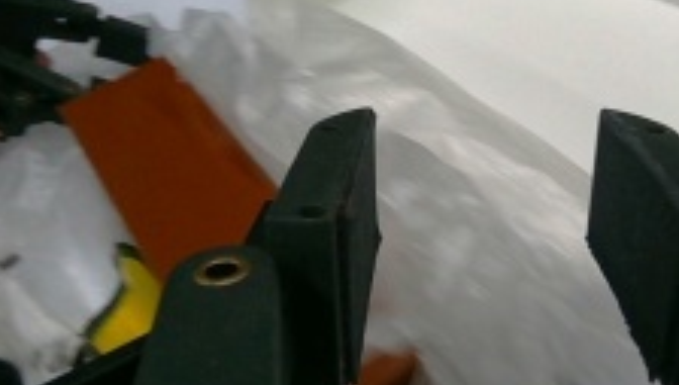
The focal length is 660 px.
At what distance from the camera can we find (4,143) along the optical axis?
318 mm

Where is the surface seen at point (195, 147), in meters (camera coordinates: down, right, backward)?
(-0.017, -0.050, -0.245)

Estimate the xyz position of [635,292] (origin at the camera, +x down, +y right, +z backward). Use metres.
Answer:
(0.014, 0.040, -0.086)

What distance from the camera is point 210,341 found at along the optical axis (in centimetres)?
6.4

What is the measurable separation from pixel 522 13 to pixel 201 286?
0.31m

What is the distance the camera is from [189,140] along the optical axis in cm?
24.8

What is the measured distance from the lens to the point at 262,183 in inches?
8.98

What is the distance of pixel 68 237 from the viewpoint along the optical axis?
281 mm

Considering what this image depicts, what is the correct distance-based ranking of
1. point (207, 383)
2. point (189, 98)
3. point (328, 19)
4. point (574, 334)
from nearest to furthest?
point (207, 383)
point (574, 334)
point (189, 98)
point (328, 19)

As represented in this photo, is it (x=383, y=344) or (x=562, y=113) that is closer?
(x=383, y=344)

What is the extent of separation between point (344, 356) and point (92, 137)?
0.662ft

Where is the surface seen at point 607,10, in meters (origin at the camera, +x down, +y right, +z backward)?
(-0.097, 0.144, -0.331)

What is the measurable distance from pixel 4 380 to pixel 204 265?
2.1cm

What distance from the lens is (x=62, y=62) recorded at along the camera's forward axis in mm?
392

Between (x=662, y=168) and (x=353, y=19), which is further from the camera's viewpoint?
(x=353, y=19)

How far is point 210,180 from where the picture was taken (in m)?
0.23

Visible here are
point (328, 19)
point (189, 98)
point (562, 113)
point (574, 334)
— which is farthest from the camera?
point (328, 19)

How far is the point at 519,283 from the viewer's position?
0.23 m

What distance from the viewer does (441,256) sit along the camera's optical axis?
0.809 ft

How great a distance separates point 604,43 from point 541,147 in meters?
0.08

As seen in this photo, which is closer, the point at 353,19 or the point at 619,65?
the point at 619,65

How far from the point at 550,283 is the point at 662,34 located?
16.5 cm

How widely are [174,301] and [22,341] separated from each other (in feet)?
0.71
